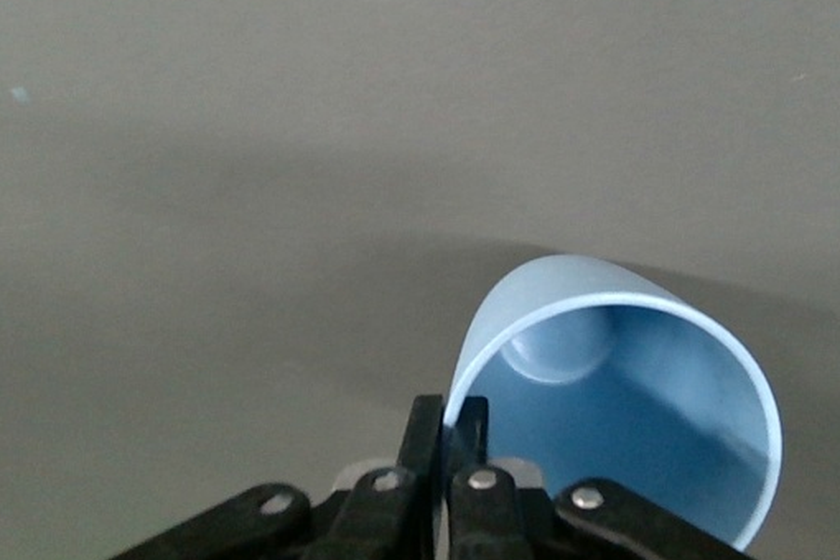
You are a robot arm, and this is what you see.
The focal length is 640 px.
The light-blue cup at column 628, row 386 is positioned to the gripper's right.
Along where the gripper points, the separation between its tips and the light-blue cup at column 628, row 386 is 6.3 cm.
